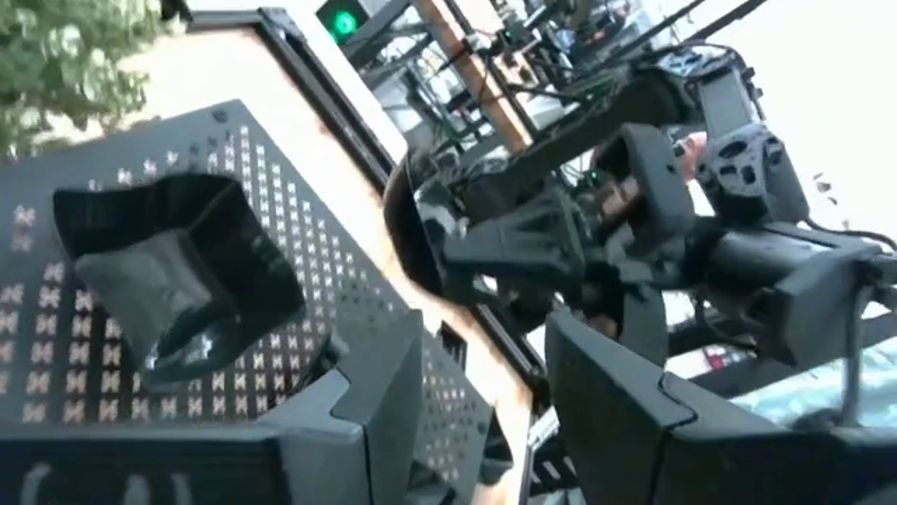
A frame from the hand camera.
[request] What's the distance to the plant at (70, 39) from the camera position?
a: 35.2 cm b: 62.7 cm c: 19.8 cm d: 11.1 cm
[reply] c
[request] How far ahead, along the approach direction, is the glossy black angular mini plate at (182, 265) from the gripper fingers?
a: 11.3 cm b: 22.4 cm
[reply] a
[request] As seen by the hand camera, should the hand move up or down to line up on the plant at (70, 39)?
a: up b: down
[reply] a
